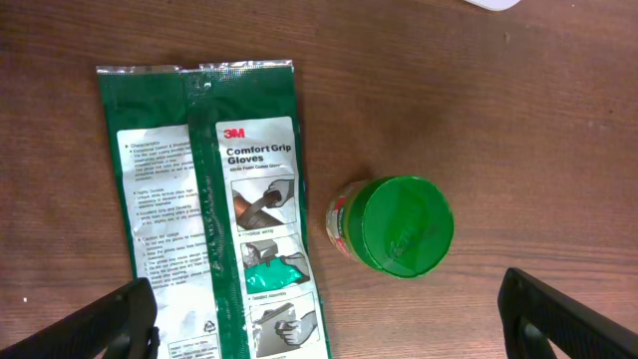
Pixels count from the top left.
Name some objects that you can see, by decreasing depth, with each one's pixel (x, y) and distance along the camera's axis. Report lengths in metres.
green glove package: [207, 159]; 0.244 m
green-lidded container: [399, 226]; 0.203 m

